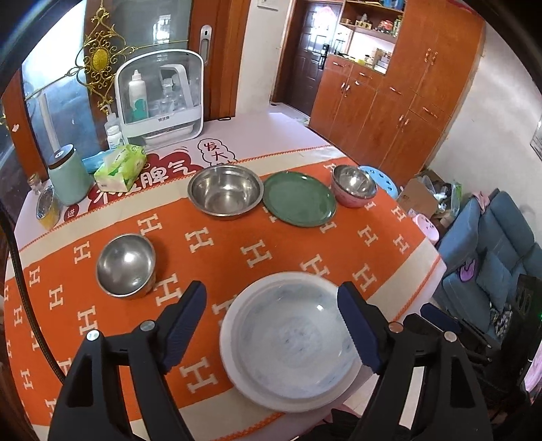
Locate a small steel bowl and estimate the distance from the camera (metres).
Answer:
(126, 265), 0.306 metres

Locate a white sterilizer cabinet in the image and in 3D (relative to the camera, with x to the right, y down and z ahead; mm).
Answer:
[161, 98], at (-319, -389, 466)

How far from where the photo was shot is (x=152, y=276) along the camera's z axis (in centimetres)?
27.9

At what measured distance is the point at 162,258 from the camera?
35.8 cm

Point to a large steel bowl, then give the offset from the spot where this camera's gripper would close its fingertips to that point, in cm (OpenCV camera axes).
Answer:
(225,192), offset (-10.0, -12.4, 34.1)

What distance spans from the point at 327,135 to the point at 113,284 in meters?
2.444

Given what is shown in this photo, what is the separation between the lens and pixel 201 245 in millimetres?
387

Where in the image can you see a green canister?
(68, 175)

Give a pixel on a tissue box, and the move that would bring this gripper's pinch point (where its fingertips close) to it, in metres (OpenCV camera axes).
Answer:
(120, 166), offset (-0.373, -0.195, 0.278)

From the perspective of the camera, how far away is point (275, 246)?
0.409 m

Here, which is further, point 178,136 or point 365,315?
point 178,136

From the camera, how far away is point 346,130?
1.953 meters

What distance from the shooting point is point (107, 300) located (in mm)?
285

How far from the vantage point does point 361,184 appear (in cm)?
49.7

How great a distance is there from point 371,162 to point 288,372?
210.7cm

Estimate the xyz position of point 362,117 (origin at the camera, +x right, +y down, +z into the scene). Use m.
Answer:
(0.929, -1.118, 1.702)

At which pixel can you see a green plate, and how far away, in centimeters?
(300, 198), 49.0 centimeters

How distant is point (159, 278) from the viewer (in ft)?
1.092

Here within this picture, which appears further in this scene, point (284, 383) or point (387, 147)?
point (387, 147)

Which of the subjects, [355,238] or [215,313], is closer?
[215,313]

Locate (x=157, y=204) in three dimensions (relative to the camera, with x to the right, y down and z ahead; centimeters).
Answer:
(-25.9, -6.1, 43.2)

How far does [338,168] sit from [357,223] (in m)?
0.148

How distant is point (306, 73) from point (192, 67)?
293.1cm
